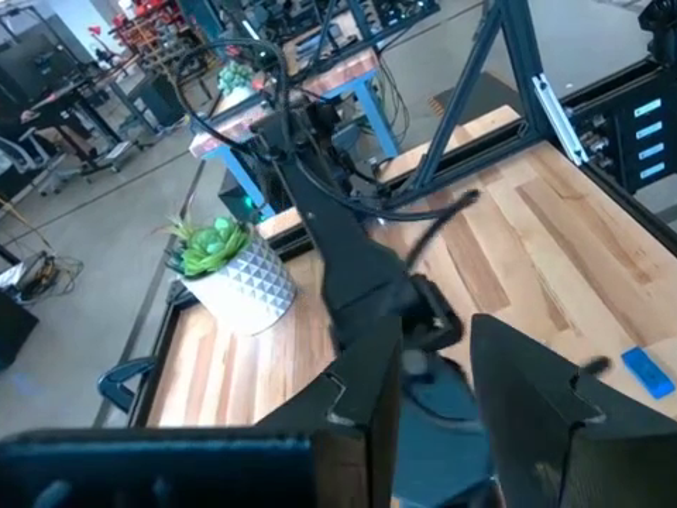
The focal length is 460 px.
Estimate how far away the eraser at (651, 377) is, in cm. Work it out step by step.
True size ≈ 5.2 cm
Endpoints: (626, 350), (667, 394)
Size in pixels = √((667 - 626)² + (394 - 350)²) = 60 px
Distance = focal length × true size / size in pixels = 460 × 5.2 / 60 = 39.9 cm
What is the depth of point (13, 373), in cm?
287.2
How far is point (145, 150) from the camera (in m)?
5.526
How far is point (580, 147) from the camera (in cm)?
69.0
